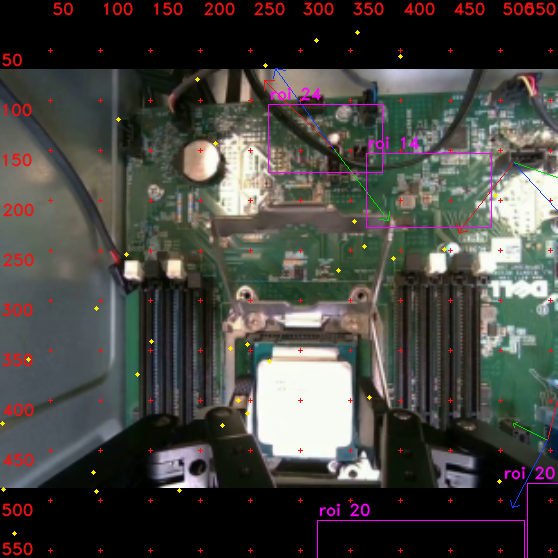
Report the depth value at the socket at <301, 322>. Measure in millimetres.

162 millimeters

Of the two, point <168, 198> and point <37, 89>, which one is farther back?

Point <168, 198>

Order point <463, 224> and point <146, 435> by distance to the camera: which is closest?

Point <146, 435>

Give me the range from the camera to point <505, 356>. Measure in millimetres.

159 millimeters

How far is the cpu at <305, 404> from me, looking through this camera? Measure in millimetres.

151 millimeters

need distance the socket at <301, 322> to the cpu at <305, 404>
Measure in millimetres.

37 millimeters

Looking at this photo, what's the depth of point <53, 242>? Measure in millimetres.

131 millimeters

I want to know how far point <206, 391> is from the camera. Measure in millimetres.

170 millimeters

